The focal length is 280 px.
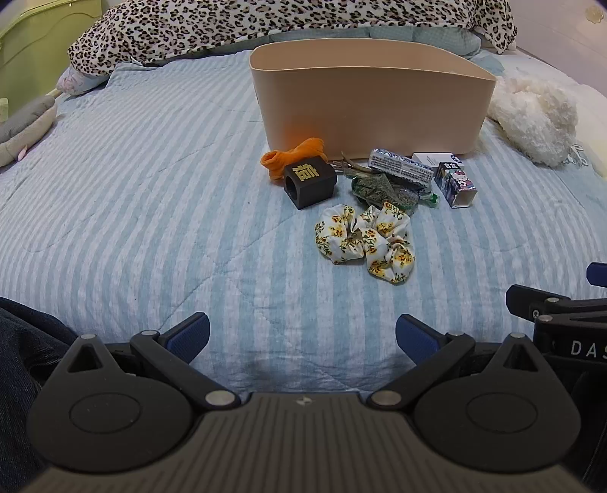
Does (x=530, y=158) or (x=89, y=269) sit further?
(x=530, y=158)

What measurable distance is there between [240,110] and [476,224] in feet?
1.219

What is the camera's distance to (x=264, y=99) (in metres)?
0.249

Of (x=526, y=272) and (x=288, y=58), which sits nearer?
(x=526, y=272)

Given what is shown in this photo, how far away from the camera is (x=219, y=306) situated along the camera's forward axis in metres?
0.210

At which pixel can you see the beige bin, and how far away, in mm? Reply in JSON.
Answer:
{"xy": [372, 110], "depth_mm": 251}

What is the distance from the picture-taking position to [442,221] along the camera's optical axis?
0.820ft

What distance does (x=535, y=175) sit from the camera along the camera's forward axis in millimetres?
299

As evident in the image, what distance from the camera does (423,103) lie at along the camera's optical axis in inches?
9.68

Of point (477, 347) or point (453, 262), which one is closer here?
point (477, 347)

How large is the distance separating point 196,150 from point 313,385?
1.001 ft

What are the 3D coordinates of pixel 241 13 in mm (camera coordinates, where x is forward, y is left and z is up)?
(583, 179, 659)

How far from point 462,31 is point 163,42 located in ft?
3.012

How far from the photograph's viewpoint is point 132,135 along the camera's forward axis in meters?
0.377

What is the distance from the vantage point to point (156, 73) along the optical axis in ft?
2.089

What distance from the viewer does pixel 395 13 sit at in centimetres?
55.9

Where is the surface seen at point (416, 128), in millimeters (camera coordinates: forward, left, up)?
(272, -121, 128)

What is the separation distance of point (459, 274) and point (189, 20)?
0.913m
